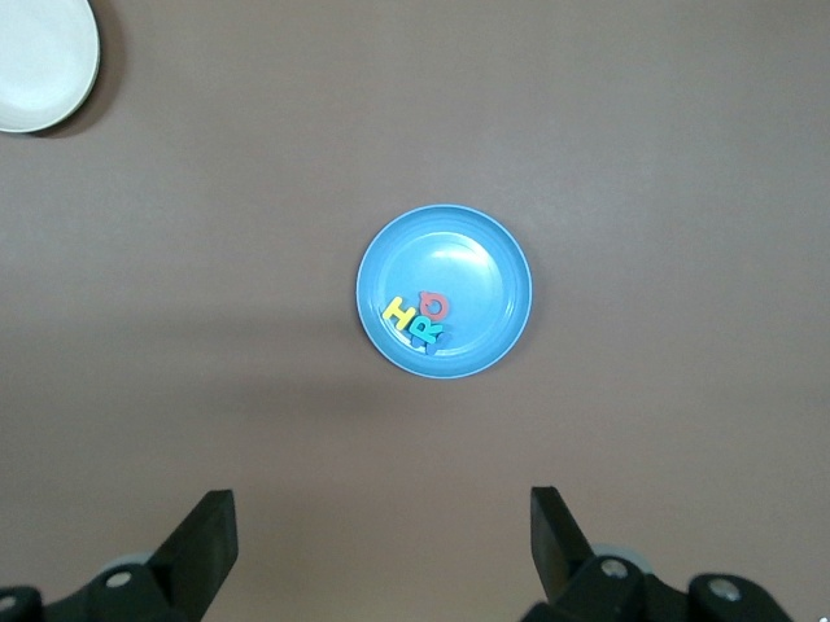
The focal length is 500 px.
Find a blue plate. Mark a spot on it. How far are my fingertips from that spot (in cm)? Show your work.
Where the fingertips would meet: pixel (384, 495), depth ≈ 16.4 cm
Blue plate: pixel (474, 266), depth ≈ 57.8 cm
Ahead = object depth - fingertip depth = 57.8 - 16.4 = 41.4 cm
Right of the fingertips ≈ 7.5 cm
Down from the fingertips ≈ -11.4 cm
Straight-line distance = √(ahead² + right² + down²) = √(41.4² + 7.5² + (-11.4)²) = 43.6 cm
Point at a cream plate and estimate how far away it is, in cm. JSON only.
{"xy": [39, 57], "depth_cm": 57.0}
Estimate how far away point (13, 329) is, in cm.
61.6
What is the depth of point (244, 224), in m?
0.590
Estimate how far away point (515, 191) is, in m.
0.573
